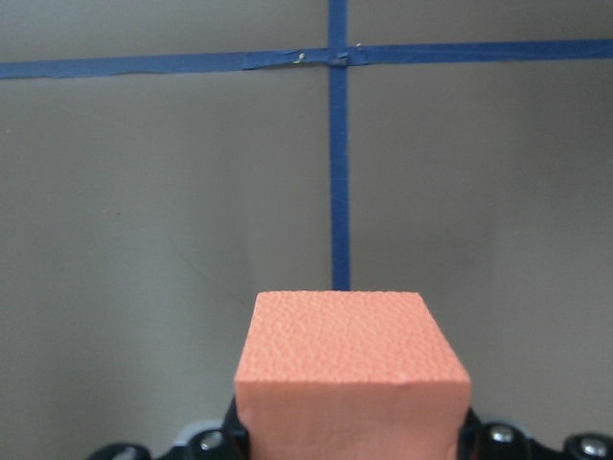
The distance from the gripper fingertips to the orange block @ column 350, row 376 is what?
6.0 centimetres

